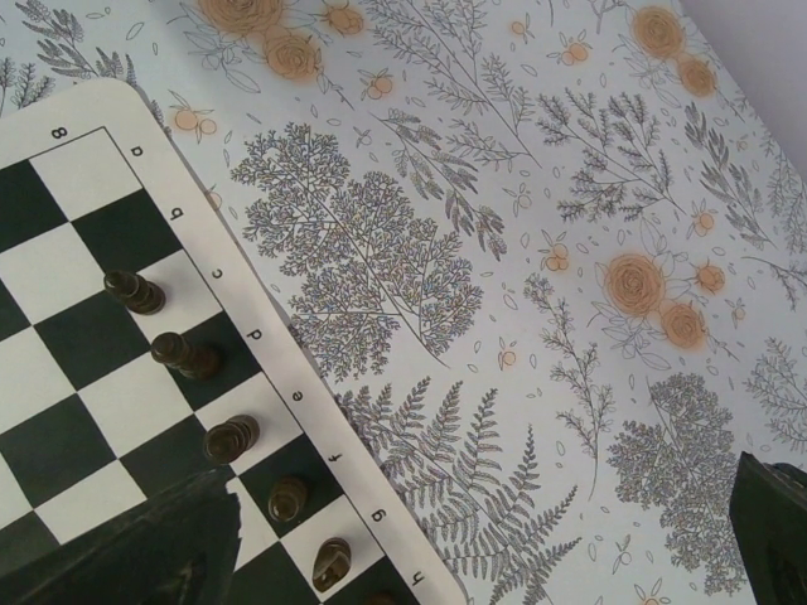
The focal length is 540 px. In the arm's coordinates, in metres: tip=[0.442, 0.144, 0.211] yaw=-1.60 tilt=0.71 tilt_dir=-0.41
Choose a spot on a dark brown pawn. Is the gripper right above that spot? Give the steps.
Dark brown pawn: pixel (232, 435)
Where the gripper would land: (388, 447)
Gap right in the picture ~ -0.068 m
Gap up in the picture ~ 0.008 m
Picture right, in the arm's axes = (cos(yaw), sin(yaw)) = (cos(-1.60), sin(-1.60)) = (-0.029, -1.000)
Picture up, in the arm's axes = (-sin(yaw), cos(yaw)) = (1.000, -0.029)
Move = gap right * picture right + gap up * picture up = -0.068 * (-0.029, -1.000) + 0.008 * (1.000, -0.029) = (0.010, 0.068) m
New position = tip + move = (0.442, 0.144) + (0.010, 0.068) = (0.452, 0.212) m
Length of the move = sqrt(0.010**2 + 0.068**2) = 0.069 m
Lined up (within 0.02 m)? 0.069 >= 0.02, so no
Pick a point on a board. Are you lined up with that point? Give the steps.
Board: pixel (80, 422)
Where the gripper would land: (388, 447)
Gap right in the picture ~ -0.142 m
Gap up in the picture ~ 0.013 m
Picture right, in the arm's axes = (cos(yaw), sin(yaw)) = (cos(-1.60), sin(-1.60)) = (-0.029, -1.000)
Picture up, in the arm's axes = (-sin(yaw), cos(yaw)) = (1.000, -0.029)
Move = gap right * picture right + gap up * picture up = -0.142 * (-0.029, -1.000) + 0.013 * (1.000, -0.029) = (0.017, 0.142) m
New position = tip + move = (0.442, 0.144) + (0.017, 0.142) = (0.459, 0.286) m
Length of the move = sqrt(0.017**2 + 0.142**2) = 0.143 m
Lined up (within 0.02 m)? 0.143 >= 0.02, so no
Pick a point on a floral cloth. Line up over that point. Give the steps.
Floral cloth: pixel (574, 290)
Where the gripper would land: (388, 447)
Gap right in the picture ~ 0.106 m
Gap up in the picture ~ 0.090 m
Picture right, in the arm's axes = (cos(yaw), sin(yaw)) = (cos(-1.60), sin(-1.60)) = (-0.029, -1.000)
Picture up, in the arm's axes = (-sin(yaw), cos(yaw)) = (1.000, -0.029)
Move = gap right * picture right + gap up * picture up = 0.106 * (-0.029, -1.000) + 0.090 * (1.000, -0.029) = (0.087, -0.109) m
New position = tip + move = (0.442, 0.144) + (0.087, -0.109) = (0.529, 0.035) m
Length of the move = sqrt(0.087**2 + (-0.109)**2) = 0.139 m
Lined up already (within 0.02 m)? 0.139 >= 0.02, so no
